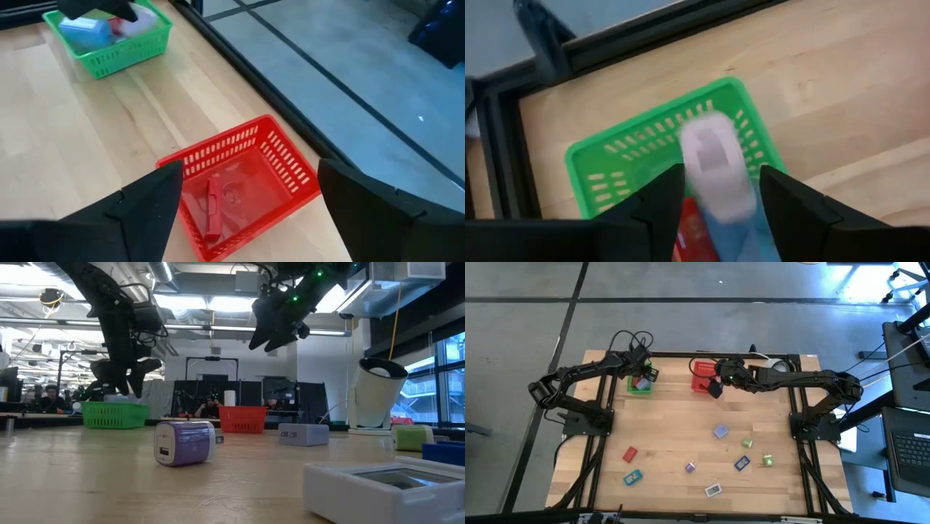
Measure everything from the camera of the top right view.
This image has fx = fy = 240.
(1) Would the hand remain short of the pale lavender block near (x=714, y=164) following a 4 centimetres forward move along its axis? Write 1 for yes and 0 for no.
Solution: 0
